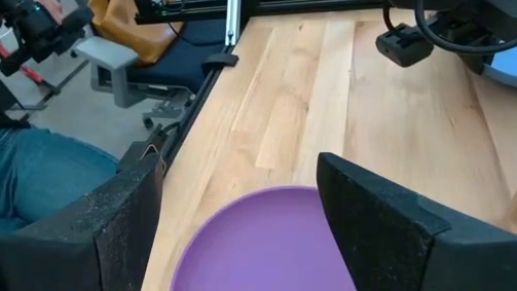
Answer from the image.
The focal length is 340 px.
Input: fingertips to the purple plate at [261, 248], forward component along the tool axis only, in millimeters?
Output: Measured along the approach axis, the fingertips are short of the purple plate at [261, 248] by 140 mm.
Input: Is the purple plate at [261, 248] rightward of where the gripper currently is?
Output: Yes.
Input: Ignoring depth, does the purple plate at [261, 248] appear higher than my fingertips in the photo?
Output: No.
